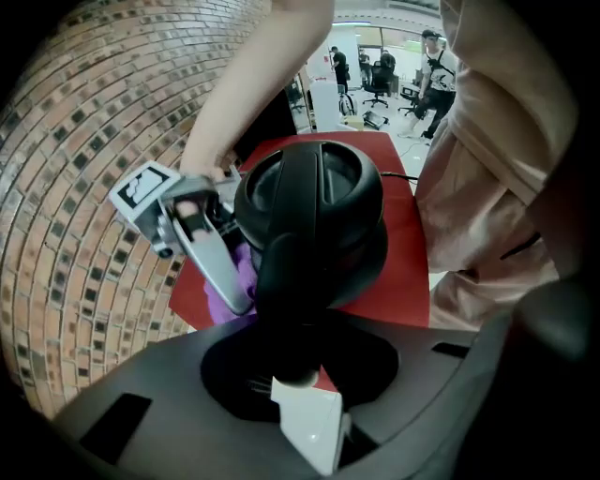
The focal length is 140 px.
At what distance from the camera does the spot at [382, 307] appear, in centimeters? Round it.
20 centimeters
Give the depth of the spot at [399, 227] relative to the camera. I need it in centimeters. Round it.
27 centimeters
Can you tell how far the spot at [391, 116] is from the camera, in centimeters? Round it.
219 centimeters
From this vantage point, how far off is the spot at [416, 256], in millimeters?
228 millimeters
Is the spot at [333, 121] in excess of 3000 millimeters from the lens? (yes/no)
no
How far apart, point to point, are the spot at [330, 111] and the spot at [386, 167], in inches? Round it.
57 inches
